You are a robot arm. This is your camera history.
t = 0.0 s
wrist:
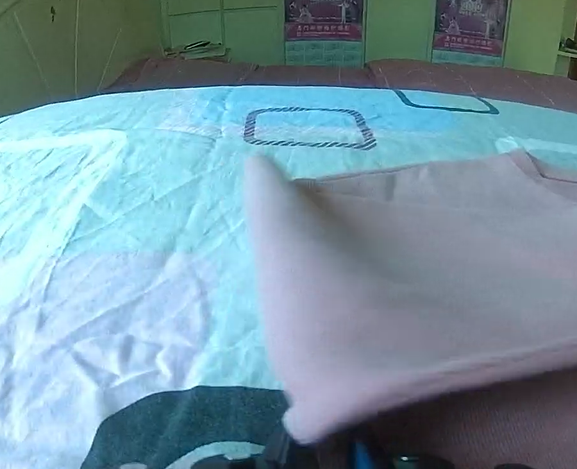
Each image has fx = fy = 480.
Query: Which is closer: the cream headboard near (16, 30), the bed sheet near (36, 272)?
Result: The bed sheet.
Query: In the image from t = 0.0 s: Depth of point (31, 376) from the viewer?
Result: Close to 16.9 centimetres.
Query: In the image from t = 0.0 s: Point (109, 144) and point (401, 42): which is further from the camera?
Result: My answer is point (401, 42).
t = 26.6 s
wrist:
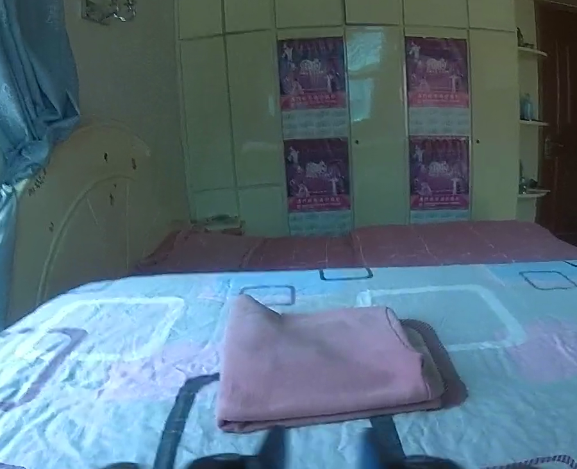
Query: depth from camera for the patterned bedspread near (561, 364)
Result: Its depth is about 54.7 centimetres.
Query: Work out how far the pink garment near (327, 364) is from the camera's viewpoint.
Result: Around 55.5 centimetres.
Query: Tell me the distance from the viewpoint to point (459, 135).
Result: About 277.9 centimetres.
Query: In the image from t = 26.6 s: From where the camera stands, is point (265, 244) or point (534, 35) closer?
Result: It looks like point (265, 244) is nearer.
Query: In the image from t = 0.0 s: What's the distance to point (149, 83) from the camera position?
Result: Somewhere near 154.7 centimetres.
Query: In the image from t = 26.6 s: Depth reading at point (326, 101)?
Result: About 278.1 centimetres.
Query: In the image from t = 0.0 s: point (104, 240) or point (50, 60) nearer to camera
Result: Point (104, 240) is nearer the lens.
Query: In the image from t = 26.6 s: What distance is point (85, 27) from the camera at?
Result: Close to 159.5 centimetres.
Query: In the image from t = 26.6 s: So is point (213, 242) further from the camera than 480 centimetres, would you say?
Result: No
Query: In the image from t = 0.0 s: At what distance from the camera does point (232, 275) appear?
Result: Roughly 22.7 centimetres from the viewpoint.
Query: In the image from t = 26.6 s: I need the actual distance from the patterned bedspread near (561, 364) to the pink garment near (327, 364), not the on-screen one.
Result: About 32.0 centimetres, straight-line.
